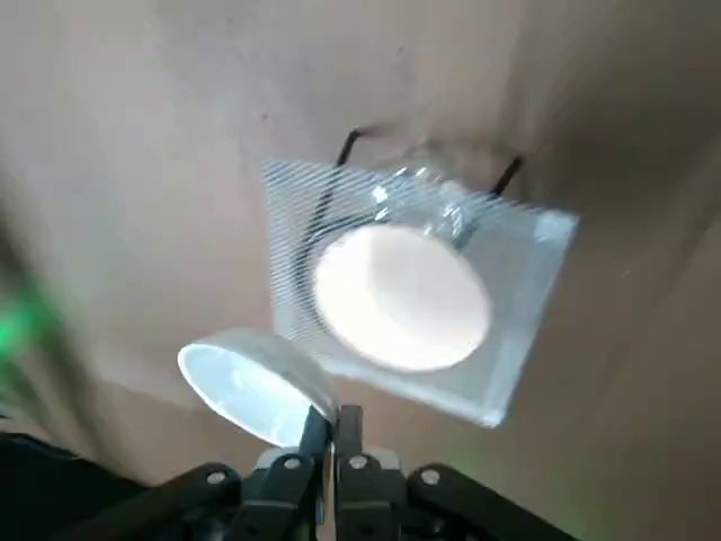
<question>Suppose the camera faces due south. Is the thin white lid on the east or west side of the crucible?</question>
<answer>east</answer>
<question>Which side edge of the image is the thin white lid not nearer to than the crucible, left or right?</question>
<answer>right</answer>
